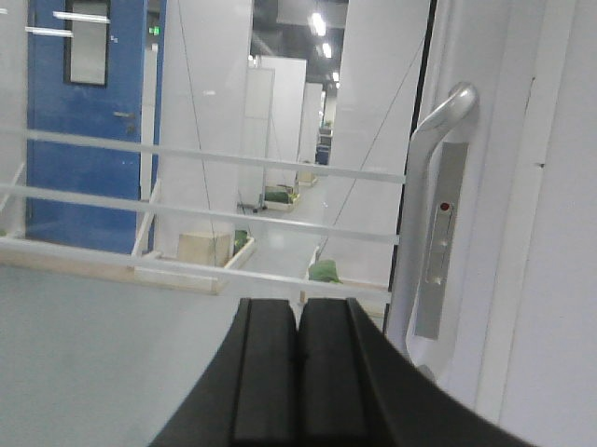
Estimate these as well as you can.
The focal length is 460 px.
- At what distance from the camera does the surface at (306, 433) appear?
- 0.08 m
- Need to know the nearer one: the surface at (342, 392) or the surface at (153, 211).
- the surface at (342, 392)
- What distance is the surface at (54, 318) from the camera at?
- 0.59 m
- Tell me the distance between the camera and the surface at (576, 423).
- 0.52 m
